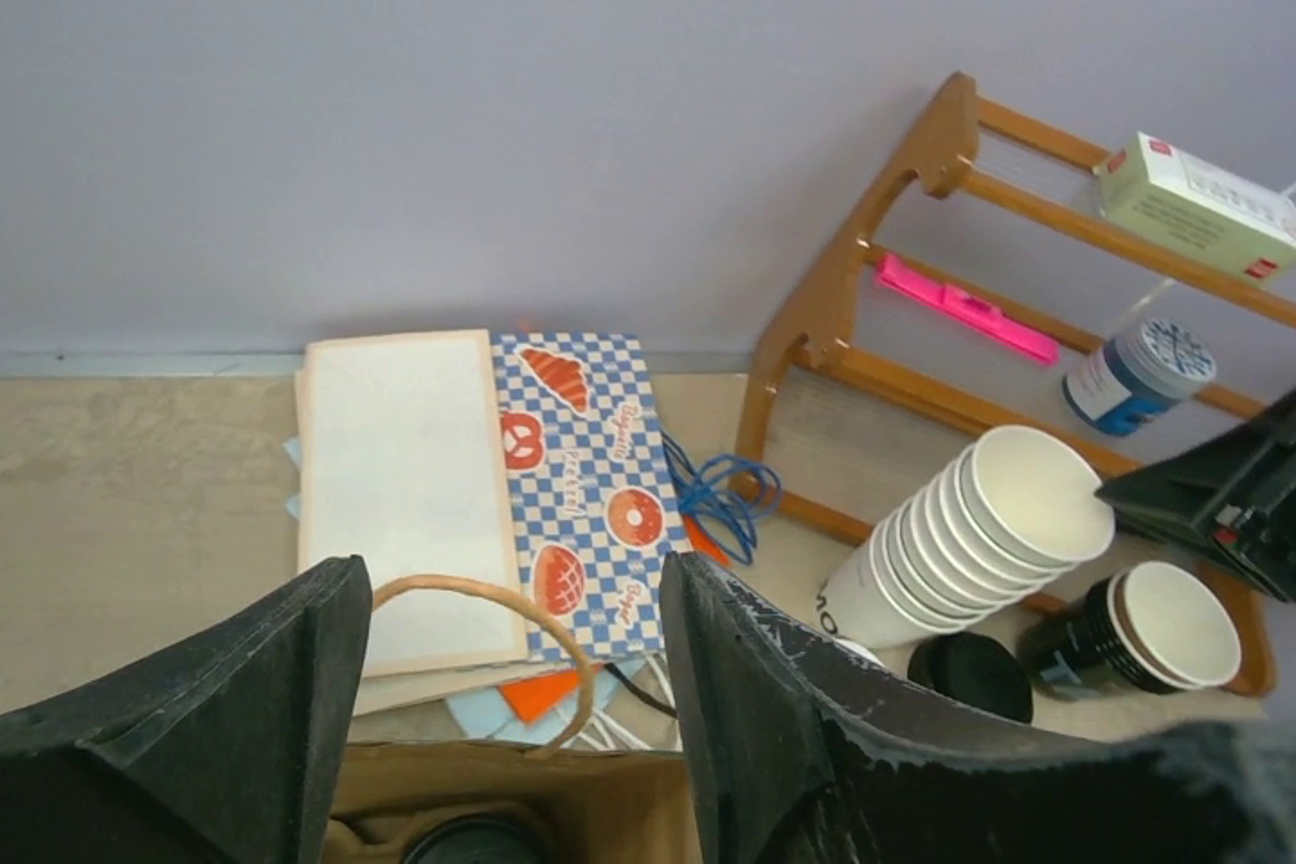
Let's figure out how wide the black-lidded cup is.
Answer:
0.086m
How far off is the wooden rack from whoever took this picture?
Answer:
0.607m
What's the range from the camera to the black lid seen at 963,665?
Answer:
0.589m
